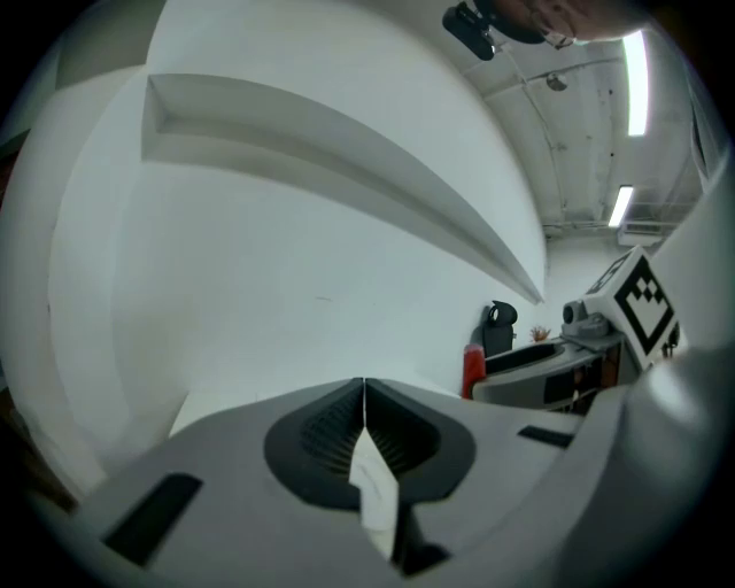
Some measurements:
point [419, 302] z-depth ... 66.6 cm.
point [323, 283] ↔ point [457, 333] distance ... 76.4 cm.
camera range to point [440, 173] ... 46.2 cm.
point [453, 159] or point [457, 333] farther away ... Point [457, 333].
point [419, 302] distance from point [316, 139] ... 64.5 cm.
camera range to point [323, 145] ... 39.3 cm.
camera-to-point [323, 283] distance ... 45.7 cm.
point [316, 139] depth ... 37.0 cm.
